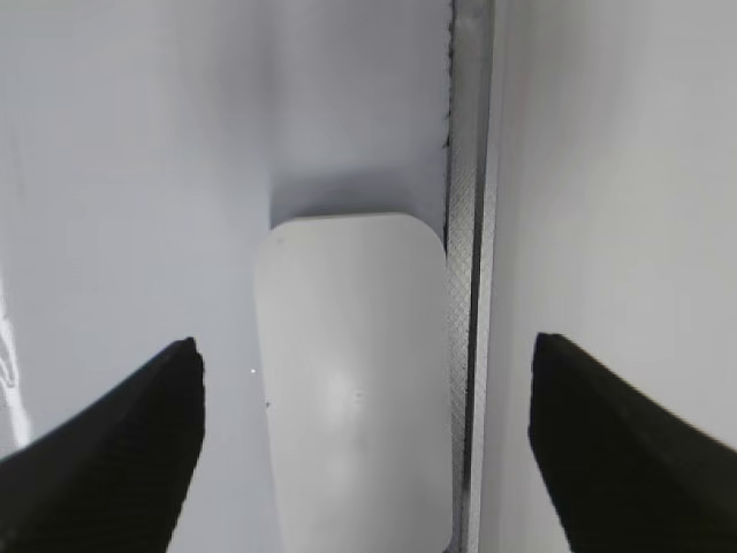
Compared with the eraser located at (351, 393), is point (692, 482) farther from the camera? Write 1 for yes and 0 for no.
0
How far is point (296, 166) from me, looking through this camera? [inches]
Approx. 7.9 inches
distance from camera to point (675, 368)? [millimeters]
Approx. 226 millimeters
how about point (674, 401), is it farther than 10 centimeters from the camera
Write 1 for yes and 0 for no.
1
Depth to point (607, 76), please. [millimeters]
Approx. 198 millimeters
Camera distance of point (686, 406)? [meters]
Approx. 0.230 meters
